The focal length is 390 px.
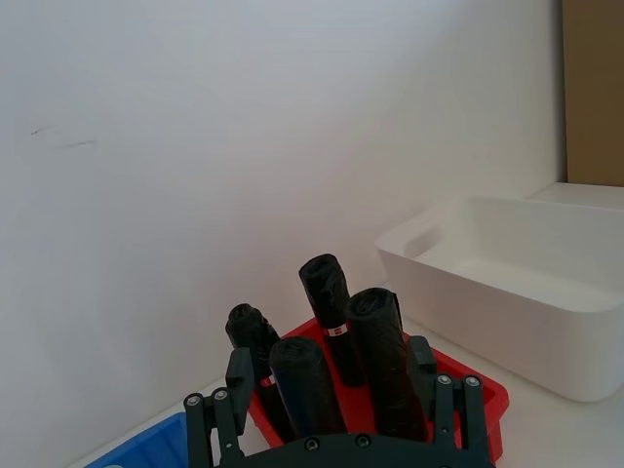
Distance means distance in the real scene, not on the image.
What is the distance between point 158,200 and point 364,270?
1.089ft

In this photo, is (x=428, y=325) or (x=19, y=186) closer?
(x=19, y=186)

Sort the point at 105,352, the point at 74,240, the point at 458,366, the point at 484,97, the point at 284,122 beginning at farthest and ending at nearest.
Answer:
1. the point at 484,97
2. the point at 284,122
3. the point at 105,352
4. the point at 74,240
5. the point at 458,366

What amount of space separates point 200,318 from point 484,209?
433 millimetres

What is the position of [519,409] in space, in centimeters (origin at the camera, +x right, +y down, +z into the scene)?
(19.6, 17.3, 36.4)

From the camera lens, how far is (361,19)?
1.803 feet

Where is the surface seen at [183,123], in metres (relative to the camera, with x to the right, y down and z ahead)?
(-0.156, -0.126, 0.460)

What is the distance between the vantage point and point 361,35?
0.554 m

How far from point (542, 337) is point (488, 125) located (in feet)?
1.573

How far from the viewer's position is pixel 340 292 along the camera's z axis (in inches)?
15.62

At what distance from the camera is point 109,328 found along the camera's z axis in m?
0.450

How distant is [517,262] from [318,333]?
311 mm

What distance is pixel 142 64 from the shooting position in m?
0.430

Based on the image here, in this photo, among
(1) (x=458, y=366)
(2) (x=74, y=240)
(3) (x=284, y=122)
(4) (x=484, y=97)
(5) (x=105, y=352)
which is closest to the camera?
(1) (x=458, y=366)

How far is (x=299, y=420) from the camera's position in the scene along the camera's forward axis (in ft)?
0.922

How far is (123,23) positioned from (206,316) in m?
0.358

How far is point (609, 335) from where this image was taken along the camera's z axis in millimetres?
306

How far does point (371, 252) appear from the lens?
62.8 centimetres

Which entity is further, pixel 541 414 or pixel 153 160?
pixel 153 160

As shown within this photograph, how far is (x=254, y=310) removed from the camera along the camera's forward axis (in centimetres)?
36.3

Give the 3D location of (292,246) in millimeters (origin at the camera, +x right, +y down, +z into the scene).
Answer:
(-30, 26, 556)

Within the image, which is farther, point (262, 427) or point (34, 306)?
point (34, 306)

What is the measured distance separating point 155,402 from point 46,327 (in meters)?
0.163
